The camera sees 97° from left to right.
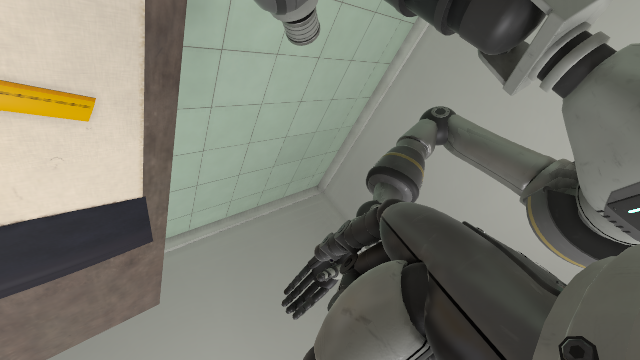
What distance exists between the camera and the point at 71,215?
41.3 cm

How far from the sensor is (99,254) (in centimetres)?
51.1

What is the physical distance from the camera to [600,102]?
0.334 m

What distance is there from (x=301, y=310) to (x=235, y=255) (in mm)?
1831

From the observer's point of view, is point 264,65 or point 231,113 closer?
point 264,65

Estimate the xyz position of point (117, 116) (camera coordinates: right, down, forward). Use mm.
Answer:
(-248, -78, 346)

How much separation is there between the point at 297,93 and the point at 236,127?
43.1 cm

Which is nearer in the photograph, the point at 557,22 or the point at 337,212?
the point at 557,22

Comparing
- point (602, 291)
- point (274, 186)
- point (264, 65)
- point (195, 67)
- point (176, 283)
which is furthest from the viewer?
point (274, 186)

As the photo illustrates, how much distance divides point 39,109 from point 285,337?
6.524 feet

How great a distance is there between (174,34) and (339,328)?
1.186 ft

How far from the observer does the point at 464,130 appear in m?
0.622

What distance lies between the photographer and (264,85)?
1.539 m

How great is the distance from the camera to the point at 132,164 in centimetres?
41.2

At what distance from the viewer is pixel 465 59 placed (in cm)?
182.4

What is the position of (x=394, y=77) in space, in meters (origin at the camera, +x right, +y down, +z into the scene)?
(0.573, -0.789, 2.177)

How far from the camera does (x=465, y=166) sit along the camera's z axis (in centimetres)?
197.8

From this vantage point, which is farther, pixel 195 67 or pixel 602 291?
pixel 195 67

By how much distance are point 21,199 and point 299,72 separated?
1.459m

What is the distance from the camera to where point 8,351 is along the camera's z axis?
0.558m

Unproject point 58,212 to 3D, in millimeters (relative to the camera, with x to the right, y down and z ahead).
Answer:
(-364, 45, 394)

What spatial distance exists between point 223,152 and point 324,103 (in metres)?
0.783

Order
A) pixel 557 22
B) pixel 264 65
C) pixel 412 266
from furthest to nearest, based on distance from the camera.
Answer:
pixel 264 65 → pixel 557 22 → pixel 412 266
